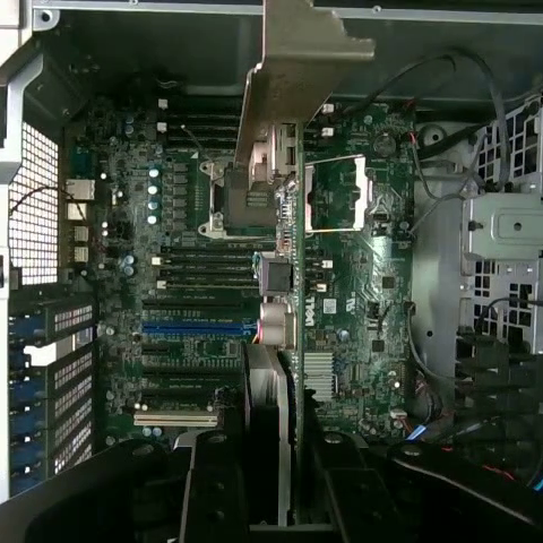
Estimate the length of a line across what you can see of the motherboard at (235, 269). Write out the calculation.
True size ~ 29.5 cm
Edges: (81, 273), (410, 266)
Apparent size = sqrt((410 - 81)**2 + (273 - 266)**2) = 329 px
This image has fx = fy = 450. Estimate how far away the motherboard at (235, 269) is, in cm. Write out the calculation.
Distance from the camera = focal length * true size / apparent size = 450 * 29.5 / 329 = 40.3 cm
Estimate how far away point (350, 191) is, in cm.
40.3
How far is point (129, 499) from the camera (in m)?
0.093
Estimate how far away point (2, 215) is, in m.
0.250
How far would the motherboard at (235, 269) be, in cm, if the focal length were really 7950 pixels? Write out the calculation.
Distance from the camera = focal length * true size / apparent size = 7950 * 29.5 / 329 = 712.8 cm
